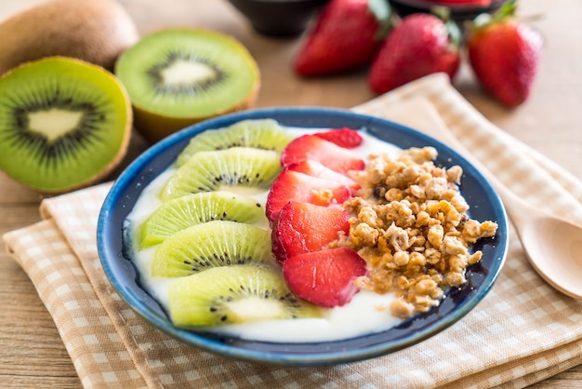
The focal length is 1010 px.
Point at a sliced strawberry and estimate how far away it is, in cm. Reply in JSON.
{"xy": [303, 192], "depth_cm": 37.1}
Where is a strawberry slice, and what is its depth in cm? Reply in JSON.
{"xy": [324, 275], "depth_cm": 33.9}
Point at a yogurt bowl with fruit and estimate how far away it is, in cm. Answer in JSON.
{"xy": [301, 235], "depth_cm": 35.0}
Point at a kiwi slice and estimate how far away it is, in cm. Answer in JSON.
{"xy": [235, 297], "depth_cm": 33.2}
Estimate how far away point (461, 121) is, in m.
0.480
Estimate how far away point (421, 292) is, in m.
0.336
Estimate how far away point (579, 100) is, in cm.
52.8
